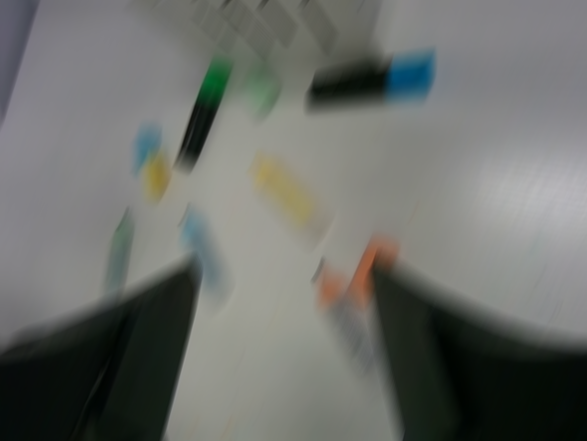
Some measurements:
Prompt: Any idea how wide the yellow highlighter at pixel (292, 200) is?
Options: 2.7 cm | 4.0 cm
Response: 2.7 cm

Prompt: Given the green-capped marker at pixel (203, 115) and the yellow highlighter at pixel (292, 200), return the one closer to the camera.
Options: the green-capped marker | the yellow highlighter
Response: the yellow highlighter

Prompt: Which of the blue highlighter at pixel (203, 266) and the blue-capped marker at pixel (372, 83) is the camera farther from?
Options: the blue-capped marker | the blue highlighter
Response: the blue highlighter

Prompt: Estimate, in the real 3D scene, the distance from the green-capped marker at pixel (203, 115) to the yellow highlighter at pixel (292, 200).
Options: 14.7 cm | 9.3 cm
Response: 14.7 cm

